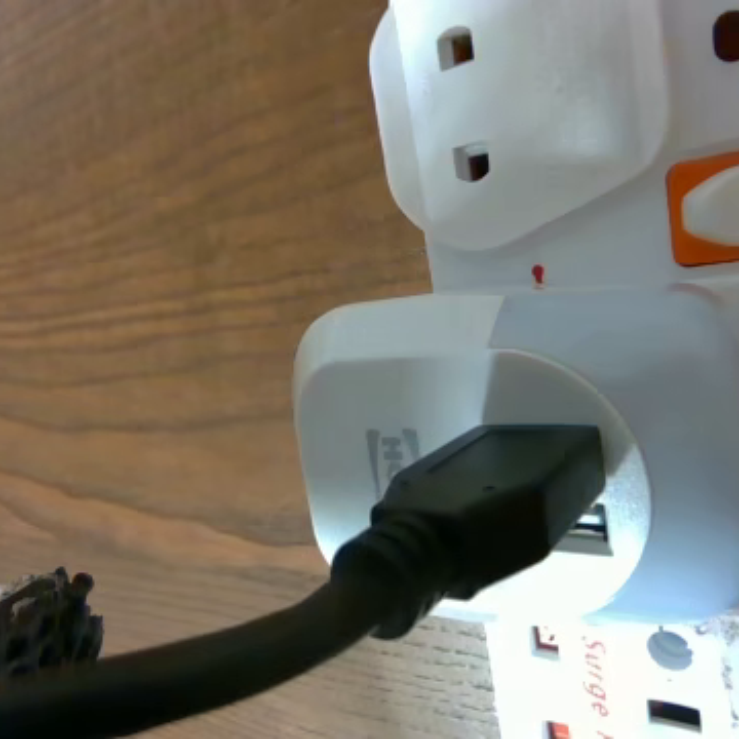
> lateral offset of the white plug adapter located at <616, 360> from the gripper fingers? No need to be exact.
Just about 26 mm right.
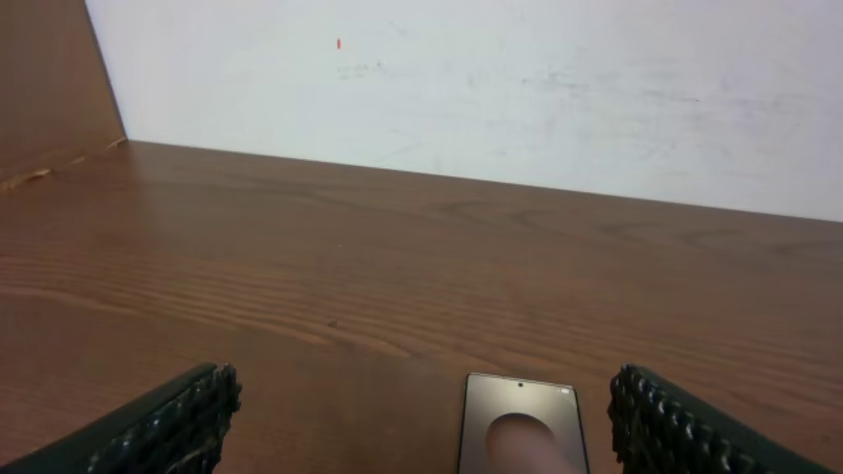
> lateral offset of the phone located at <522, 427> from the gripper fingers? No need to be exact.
Just about 63 mm right.
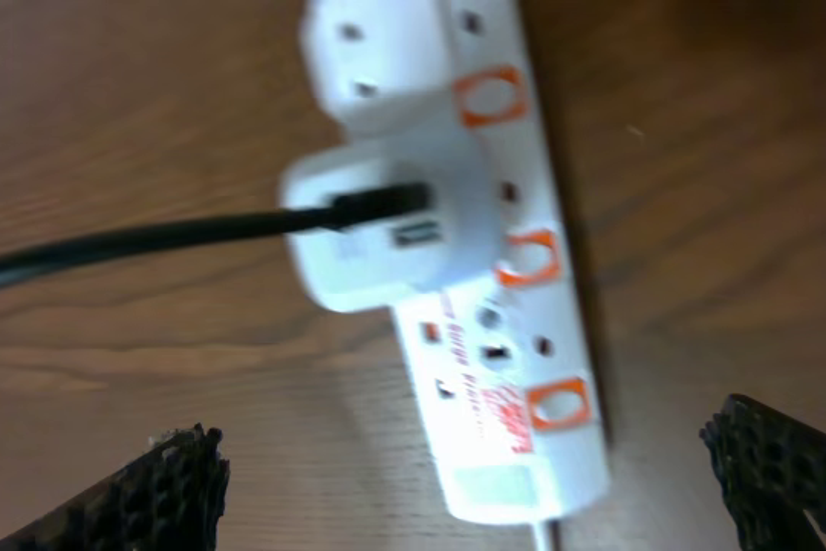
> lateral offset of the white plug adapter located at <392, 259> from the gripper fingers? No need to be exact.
Just about 16 mm left.
